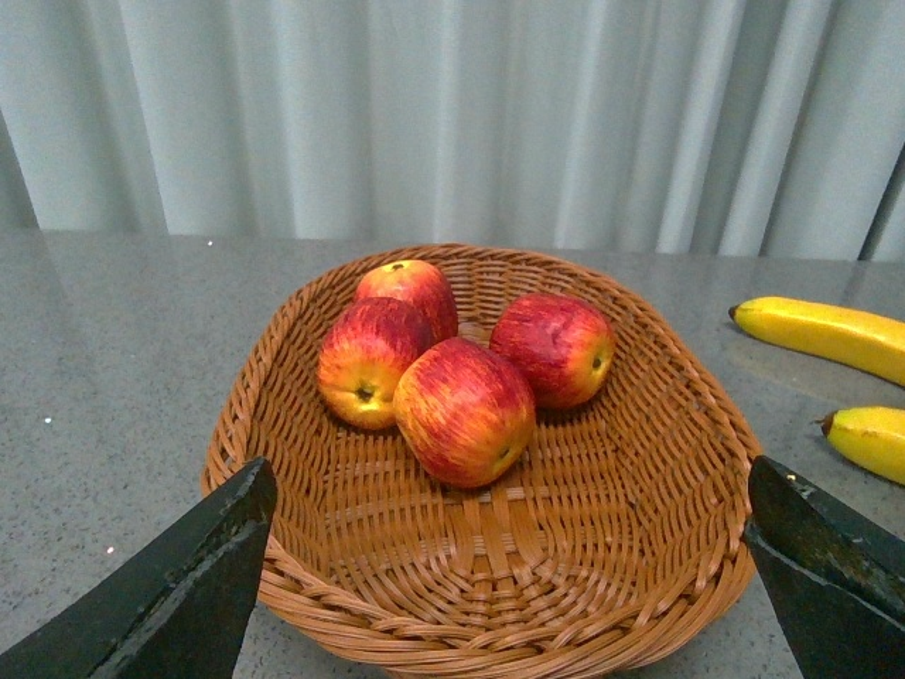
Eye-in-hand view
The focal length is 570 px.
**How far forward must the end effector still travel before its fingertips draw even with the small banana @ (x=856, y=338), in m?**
roughly 0.291 meters

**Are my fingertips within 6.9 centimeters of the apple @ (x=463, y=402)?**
no

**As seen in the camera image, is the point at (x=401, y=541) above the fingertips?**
no

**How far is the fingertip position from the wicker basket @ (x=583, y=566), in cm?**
roughly 17.2 centimeters

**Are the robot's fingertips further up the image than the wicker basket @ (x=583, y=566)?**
yes

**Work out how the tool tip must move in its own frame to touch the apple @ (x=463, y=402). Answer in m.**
left by 0.004 meters, down by 0.081 meters, forward by 0.134 meters

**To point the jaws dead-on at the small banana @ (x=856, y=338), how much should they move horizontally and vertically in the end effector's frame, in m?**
right by 0.296 meters, down by 0.135 meters

